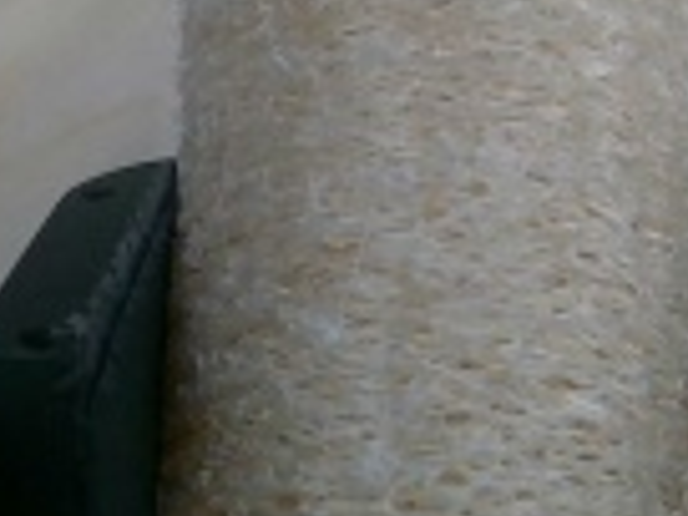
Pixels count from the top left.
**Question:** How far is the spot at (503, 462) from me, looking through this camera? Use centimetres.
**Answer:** Looks like 6.3 centimetres.

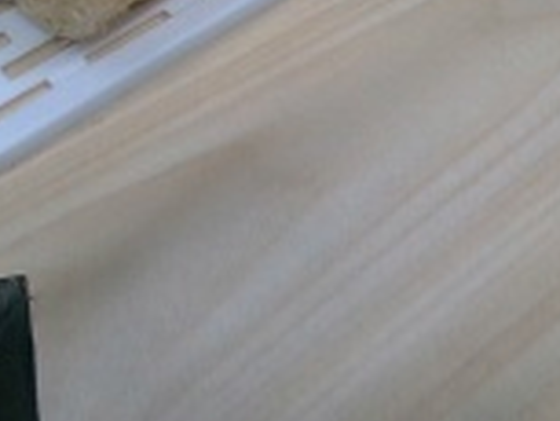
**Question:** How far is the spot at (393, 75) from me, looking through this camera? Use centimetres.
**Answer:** Looks like 17.9 centimetres.

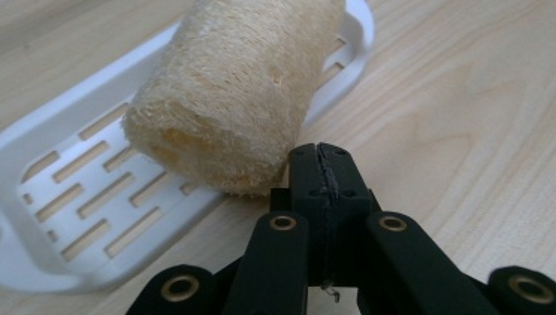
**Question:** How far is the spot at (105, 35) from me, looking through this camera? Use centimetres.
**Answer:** Looks like 15.2 centimetres.

